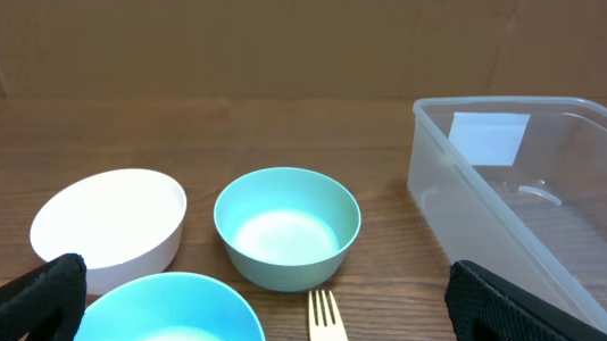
Q: To get my fingers lined up with the container at (520, 180), which way and how far do I move sideways? Answer in a sentence.
A: The side offset from the fingertips to the container at (520, 180) works out to 280 mm right.
Q: Determine how far the end effector tips are from the bowl at (287, 210). Answer in a sentence.
A: Right now, the bowl at (287, 210) is 265 mm from the gripper tips.
Q: Tool tip moves 120 mm along its heading. Still short of the container at (520, 180) afterwards? (yes/no)
A: Yes.
